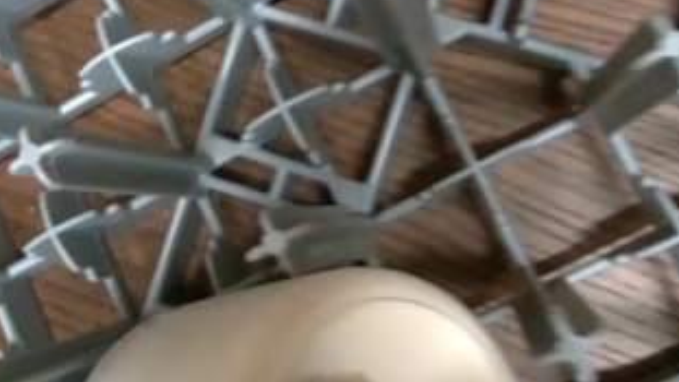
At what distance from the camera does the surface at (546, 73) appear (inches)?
8.0 inches
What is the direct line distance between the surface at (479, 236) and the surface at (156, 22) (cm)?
12.0 centimetres
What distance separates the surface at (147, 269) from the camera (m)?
0.222 metres
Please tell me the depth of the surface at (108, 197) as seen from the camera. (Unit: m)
0.224 metres
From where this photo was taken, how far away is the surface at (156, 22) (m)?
0.225 metres
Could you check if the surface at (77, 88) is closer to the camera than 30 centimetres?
Yes
